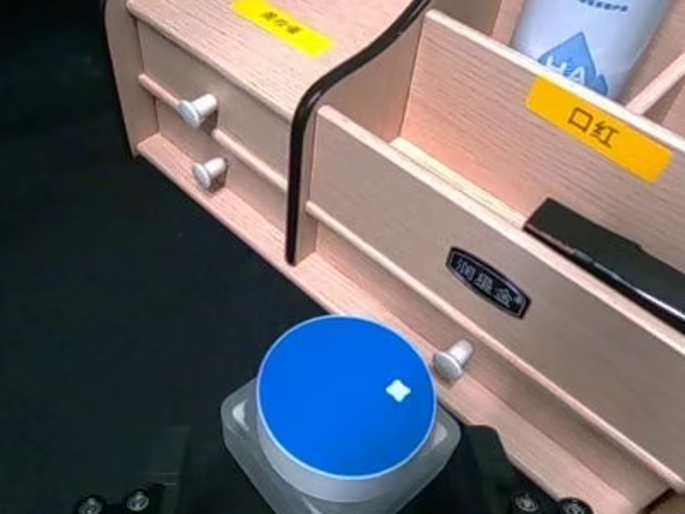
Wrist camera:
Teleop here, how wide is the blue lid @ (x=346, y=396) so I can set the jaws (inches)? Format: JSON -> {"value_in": 2.1}
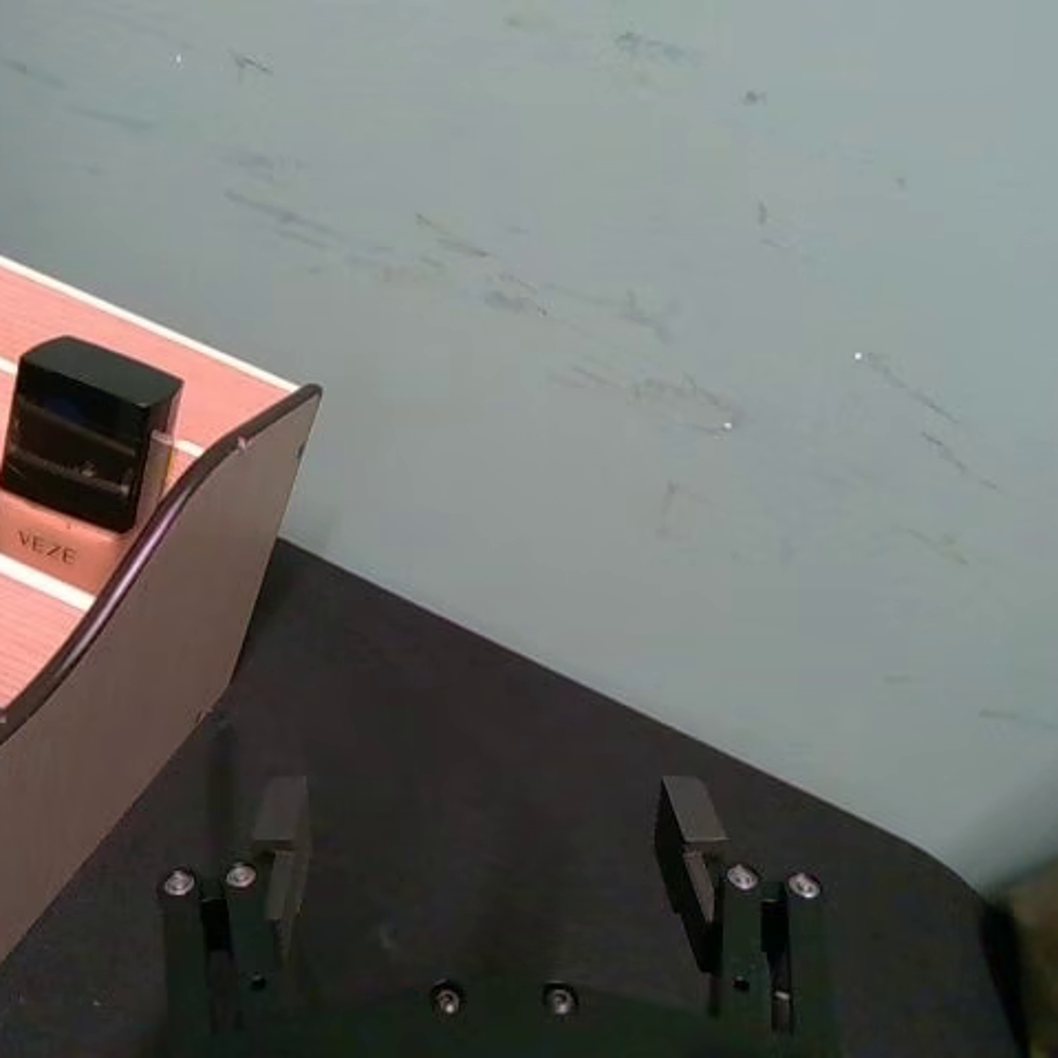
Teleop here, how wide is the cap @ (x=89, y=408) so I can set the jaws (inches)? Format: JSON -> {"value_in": 1.6}
